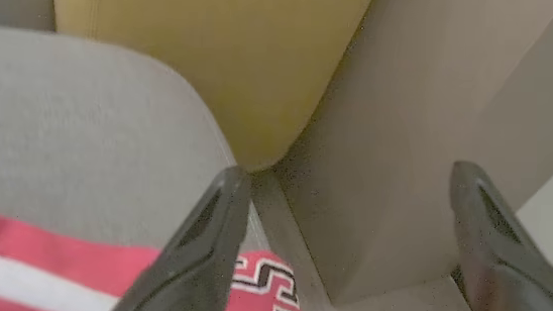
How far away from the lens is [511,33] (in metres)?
0.408

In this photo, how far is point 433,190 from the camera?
0.542 meters

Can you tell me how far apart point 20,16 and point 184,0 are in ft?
0.524

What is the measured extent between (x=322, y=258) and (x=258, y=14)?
38.5cm

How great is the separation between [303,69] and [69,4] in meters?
0.247

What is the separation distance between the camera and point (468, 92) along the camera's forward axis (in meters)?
0.459

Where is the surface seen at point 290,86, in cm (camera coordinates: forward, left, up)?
(59.9, -1.7, 8.3)

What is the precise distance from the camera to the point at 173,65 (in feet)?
1.705

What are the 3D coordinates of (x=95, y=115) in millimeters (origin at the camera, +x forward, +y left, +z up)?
(342, 117, 26)

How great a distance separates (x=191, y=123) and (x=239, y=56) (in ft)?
0.577

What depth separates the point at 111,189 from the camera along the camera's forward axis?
0.305 m

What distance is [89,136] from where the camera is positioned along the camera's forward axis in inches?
12.84

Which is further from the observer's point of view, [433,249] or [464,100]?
[433,249]

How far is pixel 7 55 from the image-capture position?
35.5cm

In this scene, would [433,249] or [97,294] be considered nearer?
[97,294]

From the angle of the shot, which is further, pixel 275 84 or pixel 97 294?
pixel 275 84

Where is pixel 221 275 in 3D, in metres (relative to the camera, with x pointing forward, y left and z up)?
(0.090, 0.009, -0.021)

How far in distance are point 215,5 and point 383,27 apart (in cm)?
19.8

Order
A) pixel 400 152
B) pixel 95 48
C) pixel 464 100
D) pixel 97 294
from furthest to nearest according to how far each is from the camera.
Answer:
pixel 400 152 → pixel 464 100 → pixel 95 48 → pixel 97 294

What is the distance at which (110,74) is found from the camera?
15.13 inches

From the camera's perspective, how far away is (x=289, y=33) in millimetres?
537

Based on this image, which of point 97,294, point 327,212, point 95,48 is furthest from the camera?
point 327,212

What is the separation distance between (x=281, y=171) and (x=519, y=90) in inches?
17.75
